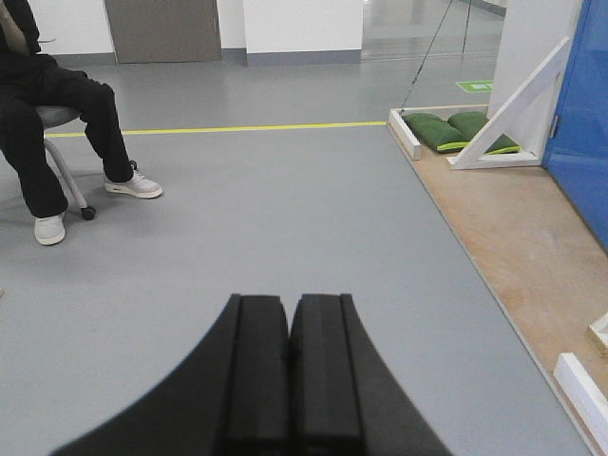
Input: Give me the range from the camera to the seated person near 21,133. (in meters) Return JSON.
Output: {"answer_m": 1.56}
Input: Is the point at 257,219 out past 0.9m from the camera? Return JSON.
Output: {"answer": true}
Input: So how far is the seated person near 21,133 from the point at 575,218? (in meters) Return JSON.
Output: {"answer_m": 1.98}
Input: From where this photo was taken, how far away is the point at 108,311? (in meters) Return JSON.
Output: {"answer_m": 1.44}
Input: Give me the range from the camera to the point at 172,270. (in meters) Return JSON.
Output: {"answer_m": 1.60}
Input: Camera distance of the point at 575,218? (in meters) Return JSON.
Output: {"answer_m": 1.76}
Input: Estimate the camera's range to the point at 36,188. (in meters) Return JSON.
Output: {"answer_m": 1.69}
